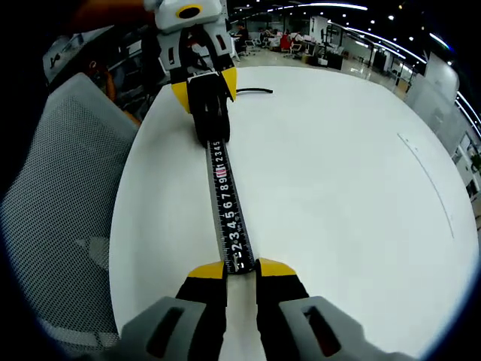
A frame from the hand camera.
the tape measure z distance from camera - 11.3 centimeters
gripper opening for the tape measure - 2.7 centimeters
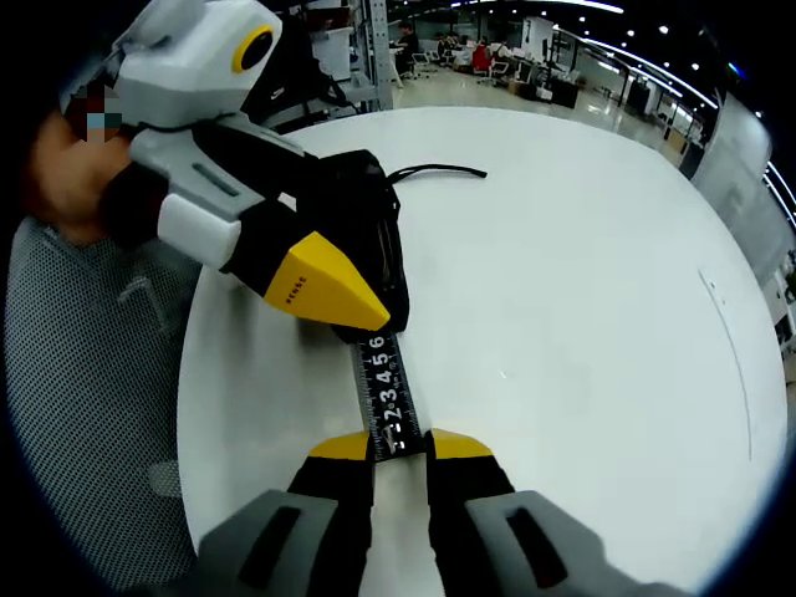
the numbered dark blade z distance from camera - 11.8 centimeters
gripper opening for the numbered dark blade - 2.4 centimeters
